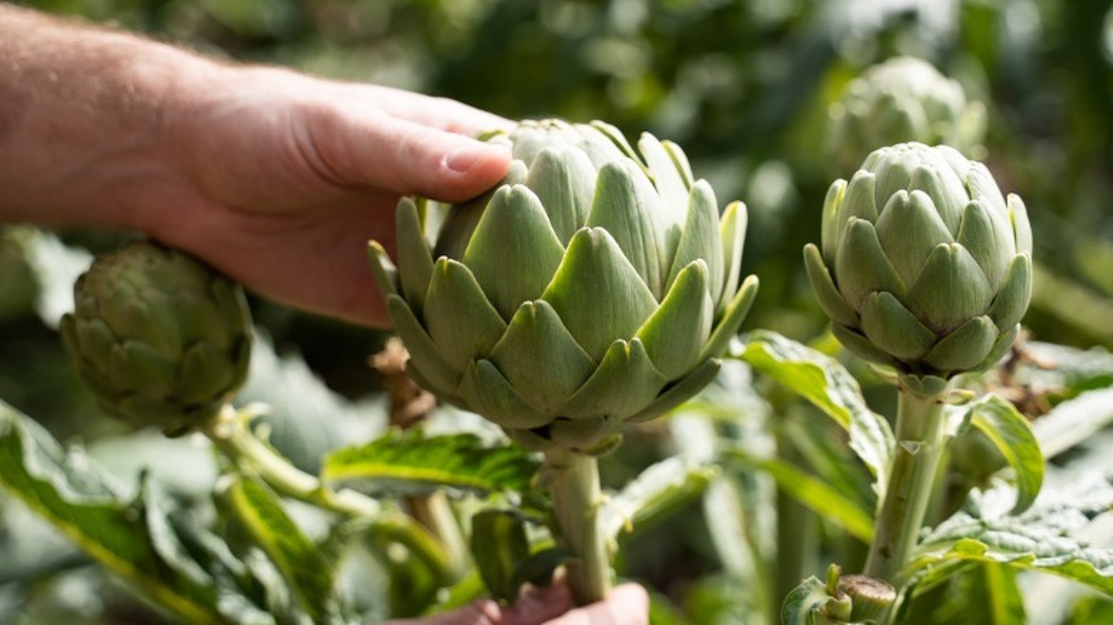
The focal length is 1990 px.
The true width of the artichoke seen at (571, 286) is 10.1 cm.
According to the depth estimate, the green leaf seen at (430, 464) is 65.2 cm from the camera.
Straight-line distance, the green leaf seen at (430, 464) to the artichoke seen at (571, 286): 12.3 cm.
